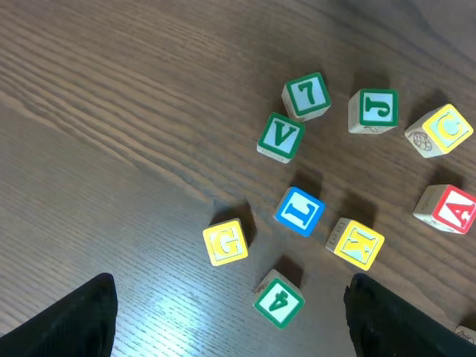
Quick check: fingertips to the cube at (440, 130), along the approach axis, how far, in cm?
Looks like 17.1 cm.
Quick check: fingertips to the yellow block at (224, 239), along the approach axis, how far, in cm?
Looks like 13.7 cm.
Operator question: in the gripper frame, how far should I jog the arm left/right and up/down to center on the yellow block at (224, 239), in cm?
It's 0.2 cm left and 8.3 cm down in the gripper's frame.
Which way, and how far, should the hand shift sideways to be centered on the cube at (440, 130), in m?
Maybe 0.166 m right.
